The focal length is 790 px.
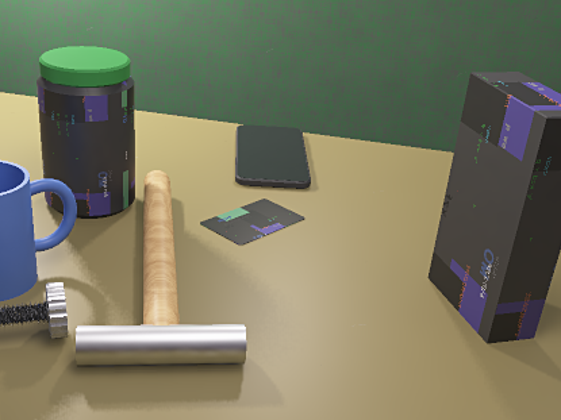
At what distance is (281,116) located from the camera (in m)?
1.119

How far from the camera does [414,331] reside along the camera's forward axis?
58.5 centimetres

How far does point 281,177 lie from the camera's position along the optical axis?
80.2 centimetres

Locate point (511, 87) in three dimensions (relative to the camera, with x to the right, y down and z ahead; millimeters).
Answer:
(158, -83, 557)

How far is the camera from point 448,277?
0.626 meters

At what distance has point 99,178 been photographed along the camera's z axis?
0.684 metres

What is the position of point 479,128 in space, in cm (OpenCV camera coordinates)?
(14.1, -5.7, 57.6)

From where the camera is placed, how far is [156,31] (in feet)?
3.601

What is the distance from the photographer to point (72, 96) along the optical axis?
64.9 centimetres

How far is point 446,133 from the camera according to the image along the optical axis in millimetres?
1090

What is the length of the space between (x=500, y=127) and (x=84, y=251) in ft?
1.111

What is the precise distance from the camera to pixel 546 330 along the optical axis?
0.602 meters

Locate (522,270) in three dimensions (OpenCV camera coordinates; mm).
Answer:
(168, 43, 555)
